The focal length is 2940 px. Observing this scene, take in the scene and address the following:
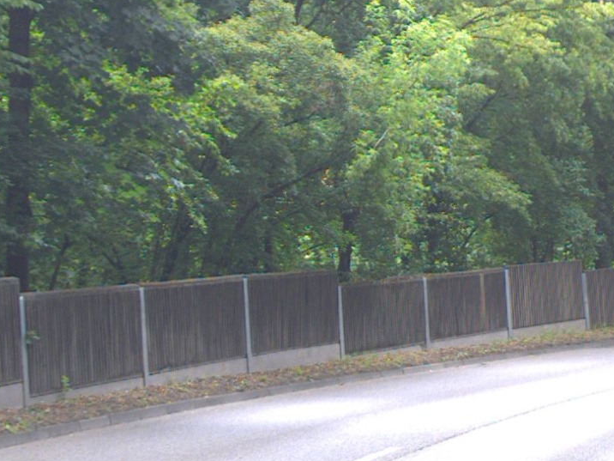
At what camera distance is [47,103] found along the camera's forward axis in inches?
1233

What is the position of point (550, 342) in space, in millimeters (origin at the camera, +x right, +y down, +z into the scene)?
(3830, 1763, 46278)

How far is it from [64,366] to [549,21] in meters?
19.8

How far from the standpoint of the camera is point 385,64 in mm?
38849

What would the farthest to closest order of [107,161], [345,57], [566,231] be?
[566,231] → [345,57] → [107,161]

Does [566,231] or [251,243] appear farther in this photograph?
[566,231]

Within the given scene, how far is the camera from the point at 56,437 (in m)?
26.0

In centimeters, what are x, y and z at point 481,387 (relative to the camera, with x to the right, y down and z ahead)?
(214, 192, 3600)

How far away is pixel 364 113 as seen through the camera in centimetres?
3822

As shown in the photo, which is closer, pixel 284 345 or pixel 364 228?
pixel 284 345

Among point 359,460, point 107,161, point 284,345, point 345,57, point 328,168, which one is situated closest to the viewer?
point 359,460

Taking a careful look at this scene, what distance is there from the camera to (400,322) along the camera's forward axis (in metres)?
40.6

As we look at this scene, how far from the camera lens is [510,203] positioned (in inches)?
2025

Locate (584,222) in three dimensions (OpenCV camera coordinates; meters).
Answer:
(4.84, -0.13, 51.22)

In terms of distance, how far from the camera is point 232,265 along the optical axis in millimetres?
39566

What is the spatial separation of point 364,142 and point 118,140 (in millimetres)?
5019

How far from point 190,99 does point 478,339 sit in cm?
1072

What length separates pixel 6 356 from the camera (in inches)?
1043

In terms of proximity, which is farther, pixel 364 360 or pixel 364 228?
pixel 364 228

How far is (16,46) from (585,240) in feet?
63.6

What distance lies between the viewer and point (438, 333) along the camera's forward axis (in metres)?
42.4

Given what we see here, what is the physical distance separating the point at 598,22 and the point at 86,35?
834 inches

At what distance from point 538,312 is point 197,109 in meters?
16.8
